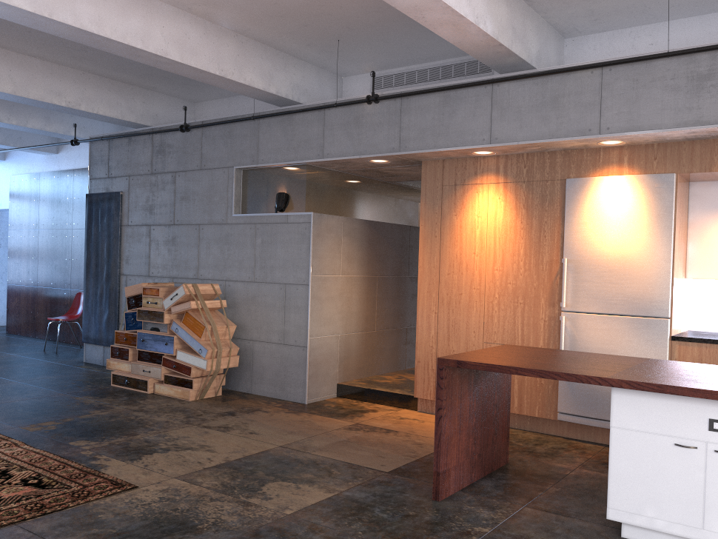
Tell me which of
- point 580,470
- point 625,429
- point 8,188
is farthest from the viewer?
point 8,188

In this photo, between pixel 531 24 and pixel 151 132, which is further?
pixel 151 132

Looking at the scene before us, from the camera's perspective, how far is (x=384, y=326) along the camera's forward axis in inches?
337

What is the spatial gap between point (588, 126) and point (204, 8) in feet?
12.3

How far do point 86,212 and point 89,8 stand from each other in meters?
4.79

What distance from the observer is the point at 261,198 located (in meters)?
7.94

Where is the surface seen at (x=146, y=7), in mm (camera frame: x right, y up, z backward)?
(-1936, 2395, -6089)

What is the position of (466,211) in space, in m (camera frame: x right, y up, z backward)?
(1.11, 0.60, -6.73)

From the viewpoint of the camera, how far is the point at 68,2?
5.49m

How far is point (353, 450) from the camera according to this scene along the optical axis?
5522mm

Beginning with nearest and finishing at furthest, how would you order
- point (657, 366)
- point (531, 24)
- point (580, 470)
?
point (657, 366) → point (580, 470) → point (531, 24)

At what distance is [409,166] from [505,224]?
60.5 inches

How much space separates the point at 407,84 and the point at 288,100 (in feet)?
4.88

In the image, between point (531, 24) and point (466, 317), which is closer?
point (531, 24)

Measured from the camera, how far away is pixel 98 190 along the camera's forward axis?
977 centimetres

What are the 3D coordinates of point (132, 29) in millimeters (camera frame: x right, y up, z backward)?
(-2027, 2153, -5981)

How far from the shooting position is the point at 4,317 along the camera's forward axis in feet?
48.5

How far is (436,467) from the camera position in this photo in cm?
436

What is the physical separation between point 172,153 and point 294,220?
237cm

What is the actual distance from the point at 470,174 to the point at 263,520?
4.09 m

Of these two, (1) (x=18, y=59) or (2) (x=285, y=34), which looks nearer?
(2) (x=285, y=34)

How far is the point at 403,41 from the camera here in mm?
7017

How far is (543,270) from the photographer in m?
6.24
